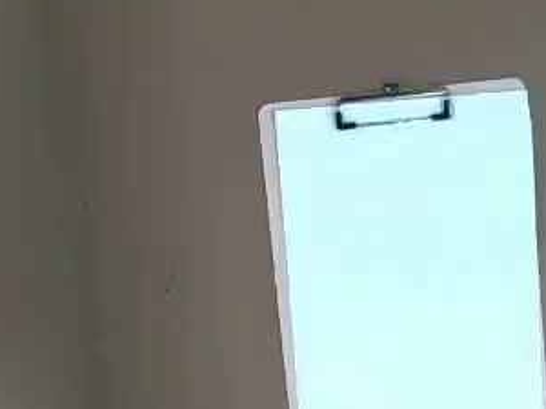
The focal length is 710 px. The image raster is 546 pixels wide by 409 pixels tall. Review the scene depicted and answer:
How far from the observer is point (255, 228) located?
60.0 cm

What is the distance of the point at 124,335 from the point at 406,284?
0.24 meters

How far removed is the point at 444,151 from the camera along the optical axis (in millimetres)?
599

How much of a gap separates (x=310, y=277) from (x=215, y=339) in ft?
0.32

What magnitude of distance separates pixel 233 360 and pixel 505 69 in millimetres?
334

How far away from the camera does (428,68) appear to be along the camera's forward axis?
60.4 cm

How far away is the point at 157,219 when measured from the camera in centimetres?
60.0

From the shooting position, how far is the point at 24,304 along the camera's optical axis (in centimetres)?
59.8

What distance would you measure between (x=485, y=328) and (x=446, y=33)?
0.819 feet

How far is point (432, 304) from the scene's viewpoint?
23.54 inches

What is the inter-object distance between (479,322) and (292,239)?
17.5 centimetres

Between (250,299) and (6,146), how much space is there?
24.5cm

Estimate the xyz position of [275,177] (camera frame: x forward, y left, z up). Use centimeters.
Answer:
(60.0, -0.2, 2.2)

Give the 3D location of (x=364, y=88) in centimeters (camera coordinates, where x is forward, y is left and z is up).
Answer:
(60.4, -7.6, 9.6)

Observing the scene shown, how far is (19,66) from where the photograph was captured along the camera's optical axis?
603 millimetres

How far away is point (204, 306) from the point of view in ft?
1.96

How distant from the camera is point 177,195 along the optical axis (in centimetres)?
60.1

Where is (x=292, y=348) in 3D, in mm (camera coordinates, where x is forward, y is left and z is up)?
(597, -16, -124)
